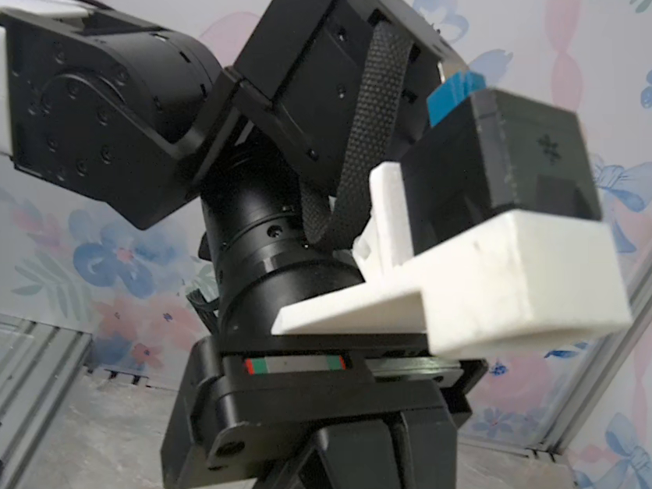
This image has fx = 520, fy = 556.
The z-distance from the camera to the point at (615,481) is 68.6cm.
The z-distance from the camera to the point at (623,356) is 72.1cm.
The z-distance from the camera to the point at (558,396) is 78.4cm.
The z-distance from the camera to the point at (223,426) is 12.7cm.
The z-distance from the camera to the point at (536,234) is 8.7cm.
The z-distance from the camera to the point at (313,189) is 18.8cm.
